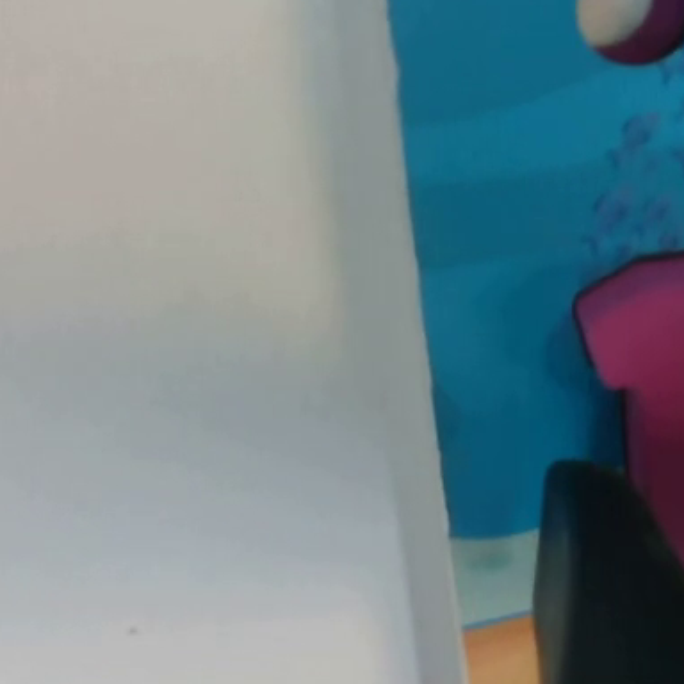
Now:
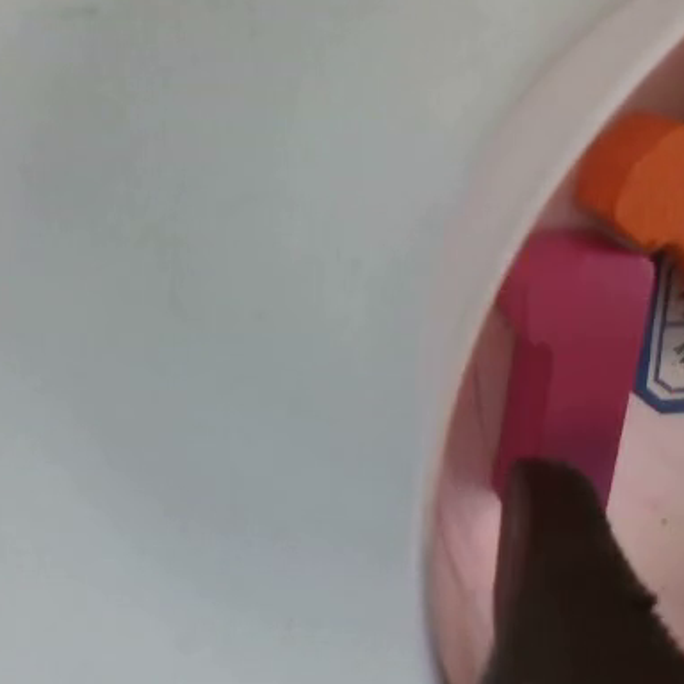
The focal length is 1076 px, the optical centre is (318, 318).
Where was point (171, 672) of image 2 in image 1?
out of view
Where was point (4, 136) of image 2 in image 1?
out of view
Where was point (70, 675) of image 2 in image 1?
out of view
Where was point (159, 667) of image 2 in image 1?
out of view
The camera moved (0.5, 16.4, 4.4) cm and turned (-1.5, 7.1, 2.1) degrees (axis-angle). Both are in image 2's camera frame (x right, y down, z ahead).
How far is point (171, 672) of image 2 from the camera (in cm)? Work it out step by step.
In image 1: out of view, so can't triangulate
Depth ~ 14.6 cm
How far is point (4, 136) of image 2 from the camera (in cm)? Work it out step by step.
In image 1: out of view, so can't triangulate
Depth ~ 11.9 cm
